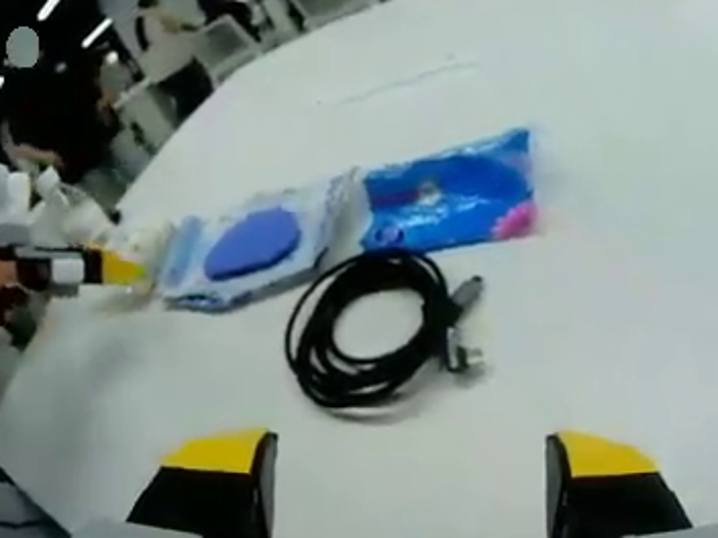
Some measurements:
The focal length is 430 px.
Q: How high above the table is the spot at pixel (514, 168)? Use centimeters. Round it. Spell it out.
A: two centimetres
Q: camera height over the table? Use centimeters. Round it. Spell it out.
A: twenty centimetres
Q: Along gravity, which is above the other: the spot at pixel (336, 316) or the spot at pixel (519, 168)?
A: the spot at pixel (519, 168)
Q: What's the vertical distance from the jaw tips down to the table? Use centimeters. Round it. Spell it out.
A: seven centimetres
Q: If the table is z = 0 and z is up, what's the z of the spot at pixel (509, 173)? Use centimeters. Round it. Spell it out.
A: two centimetres
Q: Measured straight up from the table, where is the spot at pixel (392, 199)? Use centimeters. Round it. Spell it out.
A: two centimetres
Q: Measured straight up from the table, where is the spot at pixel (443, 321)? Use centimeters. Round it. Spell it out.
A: two centimetres
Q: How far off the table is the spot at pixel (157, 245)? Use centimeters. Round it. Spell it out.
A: four centimetres
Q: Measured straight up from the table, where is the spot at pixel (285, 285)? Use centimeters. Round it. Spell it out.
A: zero centimetres
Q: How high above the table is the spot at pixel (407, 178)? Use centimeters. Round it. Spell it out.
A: three centimetres
